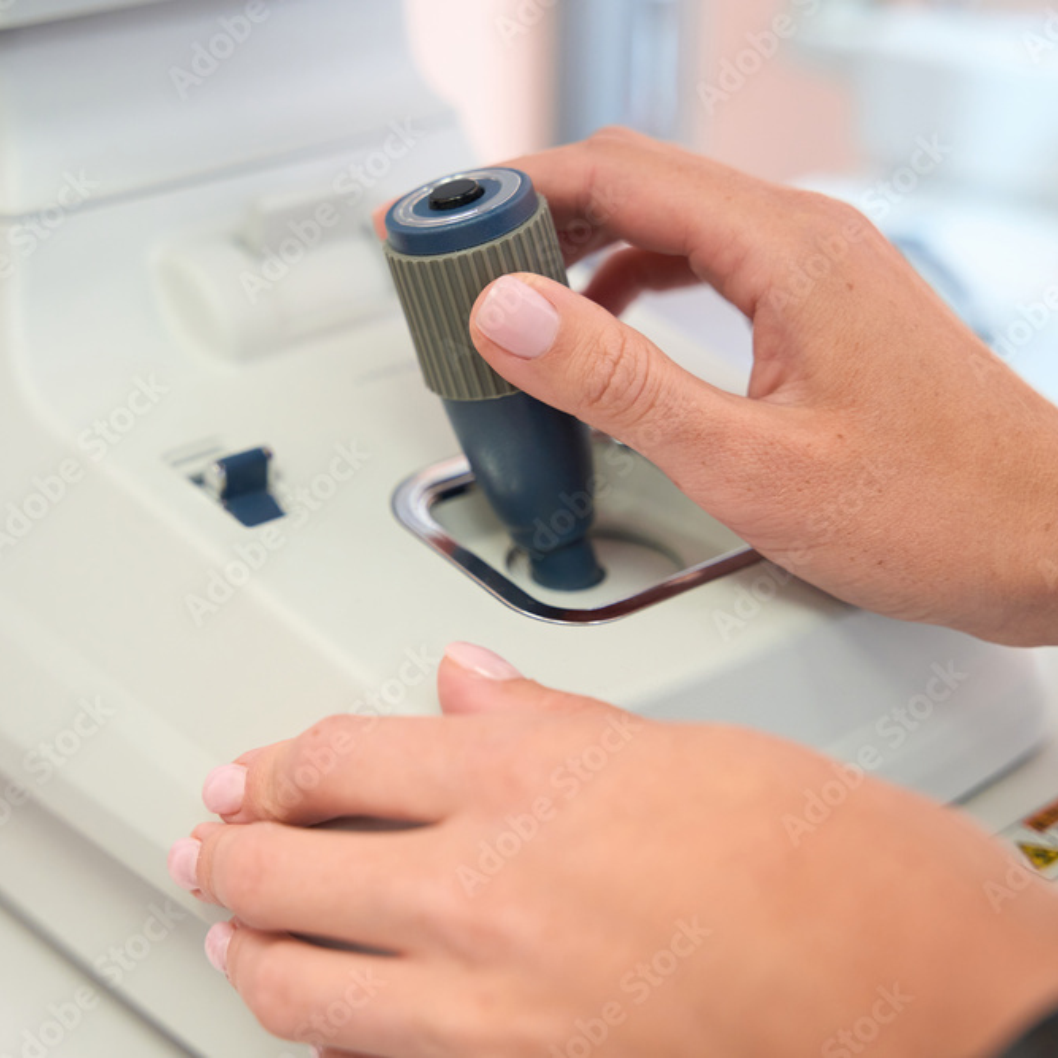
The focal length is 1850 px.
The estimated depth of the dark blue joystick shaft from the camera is 407 millimeters.
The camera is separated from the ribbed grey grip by 392 millimeters.
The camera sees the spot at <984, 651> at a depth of 439 millimeters.
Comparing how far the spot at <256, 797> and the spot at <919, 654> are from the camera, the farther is the spot at <919, 654>.
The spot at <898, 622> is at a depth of 426 millimeters.
